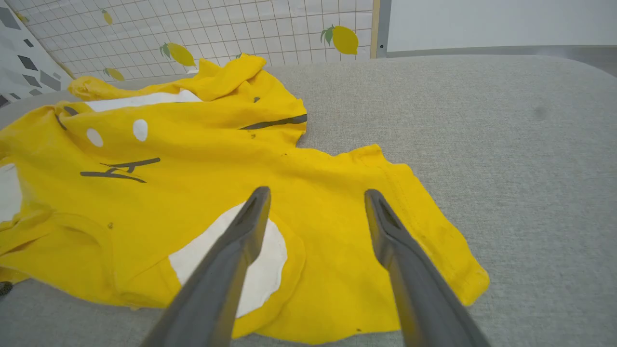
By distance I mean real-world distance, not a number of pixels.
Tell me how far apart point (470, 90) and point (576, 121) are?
99mm

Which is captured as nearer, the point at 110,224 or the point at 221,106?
the point at 110,224

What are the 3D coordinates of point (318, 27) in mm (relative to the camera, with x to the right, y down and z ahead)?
(30, -447, 724)

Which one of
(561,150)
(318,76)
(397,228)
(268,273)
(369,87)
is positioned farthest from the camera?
(318,76)

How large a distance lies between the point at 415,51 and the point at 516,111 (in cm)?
82.0

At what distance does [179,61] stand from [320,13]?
0.542 m

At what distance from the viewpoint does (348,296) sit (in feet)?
0.423

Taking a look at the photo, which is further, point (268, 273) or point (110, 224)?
point (110, 224)

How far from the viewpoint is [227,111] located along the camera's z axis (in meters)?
0.196

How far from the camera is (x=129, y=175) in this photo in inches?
7.40

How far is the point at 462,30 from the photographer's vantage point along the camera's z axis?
2.739 ft

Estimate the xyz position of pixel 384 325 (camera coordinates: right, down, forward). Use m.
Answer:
(0.039, 0.079, 0.121)

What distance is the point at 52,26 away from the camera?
0.797 m

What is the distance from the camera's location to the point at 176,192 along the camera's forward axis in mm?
175

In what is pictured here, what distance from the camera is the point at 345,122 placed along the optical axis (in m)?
0.227

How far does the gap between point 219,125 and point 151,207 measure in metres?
0.080

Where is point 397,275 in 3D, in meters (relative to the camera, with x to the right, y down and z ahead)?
(0.026, 0.030, 0.069)

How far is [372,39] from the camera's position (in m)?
0.735

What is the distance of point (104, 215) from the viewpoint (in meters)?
0.163

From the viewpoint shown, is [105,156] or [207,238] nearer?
[207,238]

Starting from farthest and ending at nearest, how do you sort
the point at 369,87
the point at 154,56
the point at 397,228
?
the point at 154,56 > the point at 369,87 > the point at 397,228

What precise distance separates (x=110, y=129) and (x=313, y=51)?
714mm

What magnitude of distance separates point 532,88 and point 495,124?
98 mm
